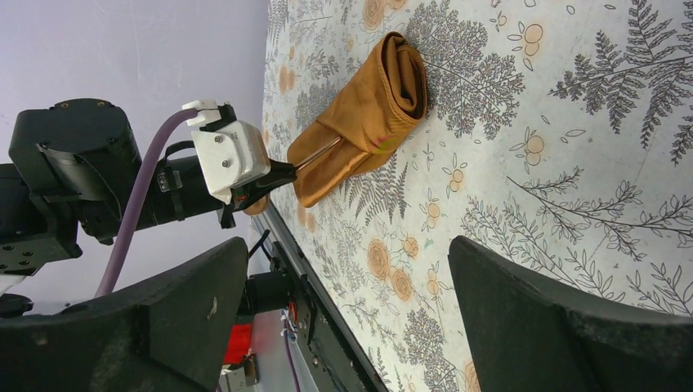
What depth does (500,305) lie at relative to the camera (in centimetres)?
9.9

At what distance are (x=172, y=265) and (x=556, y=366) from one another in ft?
2.86

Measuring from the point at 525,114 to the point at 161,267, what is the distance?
0.82m

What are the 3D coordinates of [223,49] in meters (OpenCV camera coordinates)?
(-0.237, -0.283, 0.659)

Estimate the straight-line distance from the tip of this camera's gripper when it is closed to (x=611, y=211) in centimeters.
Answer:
12.4

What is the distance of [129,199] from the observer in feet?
0.91

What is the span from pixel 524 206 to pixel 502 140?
0.137ft

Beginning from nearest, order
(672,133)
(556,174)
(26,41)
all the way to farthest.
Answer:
(672,133) < (556,174) < (26,41)

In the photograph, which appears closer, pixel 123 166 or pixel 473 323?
pixel 473 323

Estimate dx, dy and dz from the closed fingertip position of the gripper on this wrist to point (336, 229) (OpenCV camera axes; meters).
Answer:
(-0.016, 0.018, 0.278)

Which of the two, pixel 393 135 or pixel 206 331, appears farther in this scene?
pixel 393 135

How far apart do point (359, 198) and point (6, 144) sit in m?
0.63

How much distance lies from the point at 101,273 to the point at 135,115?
34.8 cm

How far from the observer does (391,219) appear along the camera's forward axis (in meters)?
0.32

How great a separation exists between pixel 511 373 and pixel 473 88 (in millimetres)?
184

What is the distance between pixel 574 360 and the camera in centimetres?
6.6

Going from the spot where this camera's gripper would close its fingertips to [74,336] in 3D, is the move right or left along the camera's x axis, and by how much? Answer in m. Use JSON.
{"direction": "left", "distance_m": 0.044}

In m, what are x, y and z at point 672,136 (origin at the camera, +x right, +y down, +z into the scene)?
(0.130, -0.025, 0.141)

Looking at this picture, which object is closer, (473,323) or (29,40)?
(473,323)

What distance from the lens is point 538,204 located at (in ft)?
0.64

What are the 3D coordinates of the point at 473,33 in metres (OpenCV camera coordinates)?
(0.080, -0.108, 0.226)

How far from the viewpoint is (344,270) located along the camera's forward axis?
16.39 inches

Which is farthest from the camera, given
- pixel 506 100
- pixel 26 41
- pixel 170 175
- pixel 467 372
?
pixel 26 41

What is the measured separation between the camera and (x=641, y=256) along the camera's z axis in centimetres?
15.3

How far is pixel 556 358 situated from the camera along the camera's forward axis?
0.237ft

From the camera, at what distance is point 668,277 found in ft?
0.47

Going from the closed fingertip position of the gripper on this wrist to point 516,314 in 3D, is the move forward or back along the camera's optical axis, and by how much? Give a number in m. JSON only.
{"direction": "back", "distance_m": 0.060}
